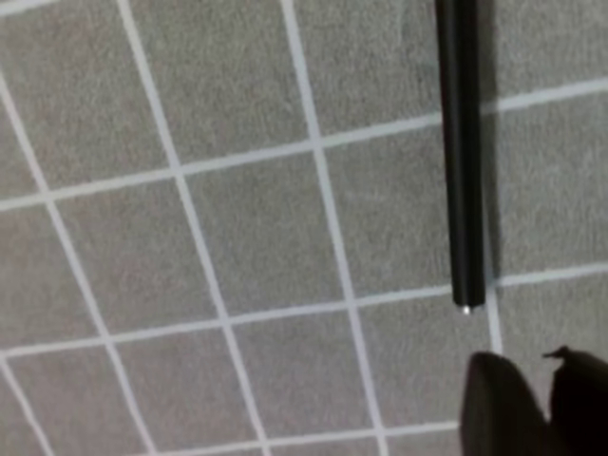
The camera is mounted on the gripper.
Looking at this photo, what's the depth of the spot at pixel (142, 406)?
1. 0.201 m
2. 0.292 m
1
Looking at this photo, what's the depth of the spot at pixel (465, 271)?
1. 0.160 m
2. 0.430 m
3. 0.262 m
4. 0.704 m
1
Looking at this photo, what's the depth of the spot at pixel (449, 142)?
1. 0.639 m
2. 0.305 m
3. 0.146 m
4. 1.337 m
3
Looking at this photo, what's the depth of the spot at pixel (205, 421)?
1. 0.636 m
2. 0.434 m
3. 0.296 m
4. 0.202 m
4
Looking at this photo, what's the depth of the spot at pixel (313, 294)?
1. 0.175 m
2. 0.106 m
1
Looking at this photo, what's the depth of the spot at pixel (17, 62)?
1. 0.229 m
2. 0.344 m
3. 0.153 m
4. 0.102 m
3
